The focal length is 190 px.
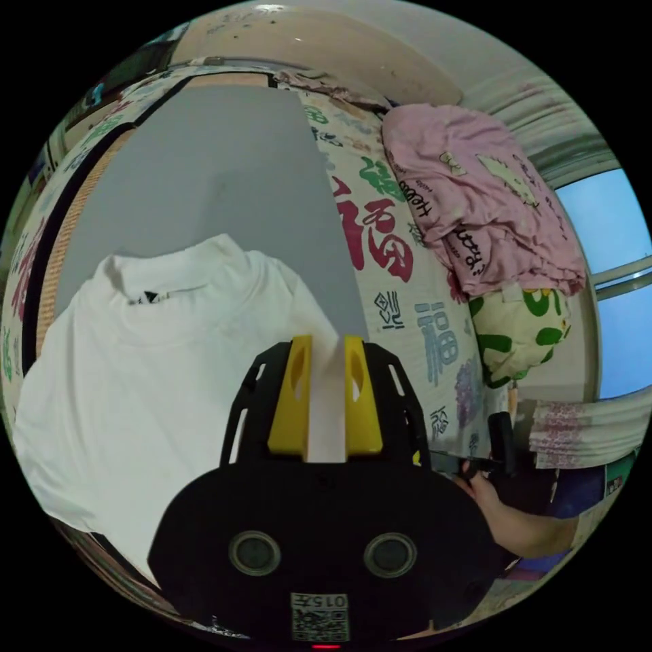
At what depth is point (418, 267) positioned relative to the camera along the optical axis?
45.8 cm

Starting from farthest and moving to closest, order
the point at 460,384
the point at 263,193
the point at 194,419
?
the point at 460,384 → the point at 263,193 → the point at 194,419

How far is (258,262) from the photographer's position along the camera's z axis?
0.837 feet

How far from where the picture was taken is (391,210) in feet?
1.49

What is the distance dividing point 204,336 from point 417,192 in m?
0.69

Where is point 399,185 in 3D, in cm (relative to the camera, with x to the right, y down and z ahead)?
(24.8, -50.8, 51.4)

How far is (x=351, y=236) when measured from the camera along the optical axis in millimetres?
368

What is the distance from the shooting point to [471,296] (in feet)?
1.84

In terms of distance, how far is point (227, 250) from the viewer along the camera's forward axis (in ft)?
0.78

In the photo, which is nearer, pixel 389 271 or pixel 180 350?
pixel 180 350

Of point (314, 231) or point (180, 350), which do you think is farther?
point (314, 231)

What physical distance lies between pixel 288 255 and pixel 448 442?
0.62m

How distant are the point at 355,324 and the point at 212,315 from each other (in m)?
0.23

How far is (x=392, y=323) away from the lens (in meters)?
0.38

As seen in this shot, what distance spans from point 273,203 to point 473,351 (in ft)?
2.38

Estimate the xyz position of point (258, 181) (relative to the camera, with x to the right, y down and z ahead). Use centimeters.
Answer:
(-13.9, -30.1, 29.3)

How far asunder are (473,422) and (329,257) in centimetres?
70.6

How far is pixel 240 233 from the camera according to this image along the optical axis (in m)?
0.27

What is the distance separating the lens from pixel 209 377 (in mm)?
217

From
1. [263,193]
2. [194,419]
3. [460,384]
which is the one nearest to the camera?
[194,419]

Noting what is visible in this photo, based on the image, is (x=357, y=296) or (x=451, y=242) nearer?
(x=357, y=296)

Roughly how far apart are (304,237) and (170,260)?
0.23m

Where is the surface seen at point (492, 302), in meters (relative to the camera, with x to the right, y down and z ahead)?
(0.564, -0.104, 0.505)
